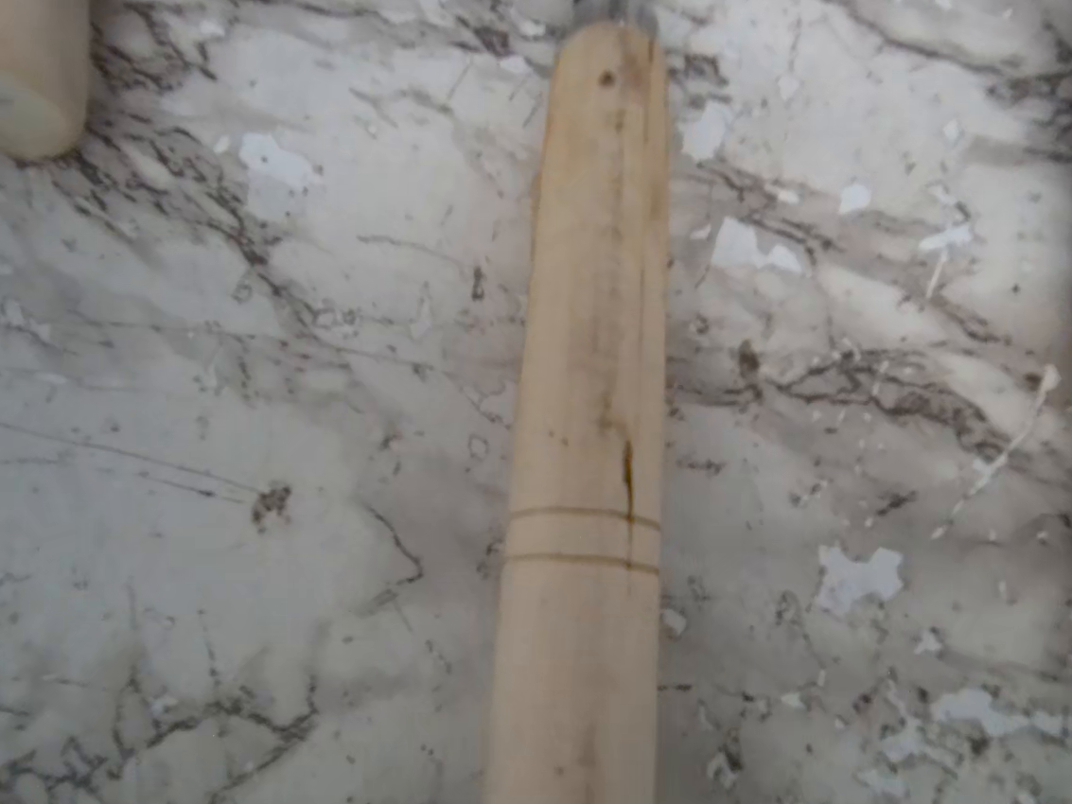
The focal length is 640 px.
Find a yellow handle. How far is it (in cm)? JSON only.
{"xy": [569, 775], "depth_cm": 8.3}
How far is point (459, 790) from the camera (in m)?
0.10
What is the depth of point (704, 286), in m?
0.12
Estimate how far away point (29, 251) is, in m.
0.11
